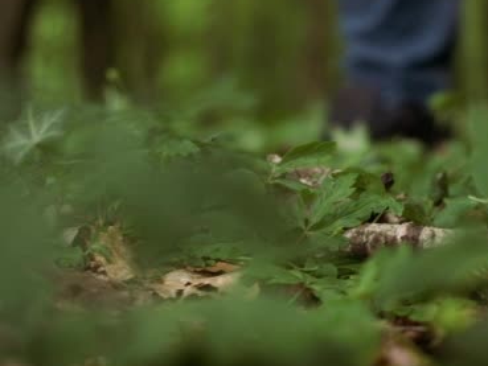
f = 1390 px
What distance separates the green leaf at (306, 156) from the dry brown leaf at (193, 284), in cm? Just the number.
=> 13.3
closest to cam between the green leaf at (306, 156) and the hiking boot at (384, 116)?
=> green leaf
